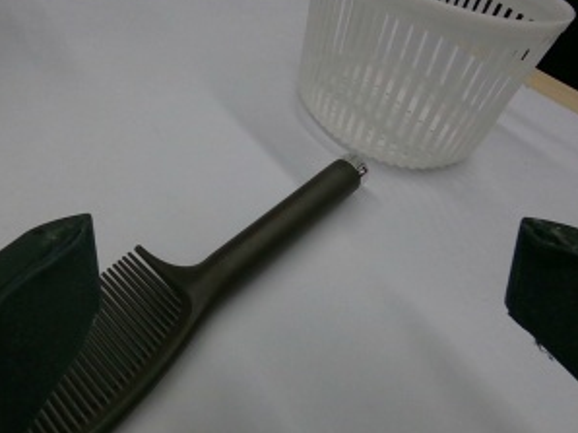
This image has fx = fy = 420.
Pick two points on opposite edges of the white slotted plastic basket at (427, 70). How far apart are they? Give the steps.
Physical size ≈ 12.8 cm
Opposite edges: (299, 69), (532, 69)
Size in the image = 532 - 299 = 233 px
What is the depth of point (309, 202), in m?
0.197
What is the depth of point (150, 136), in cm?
24.4
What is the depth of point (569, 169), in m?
0.271
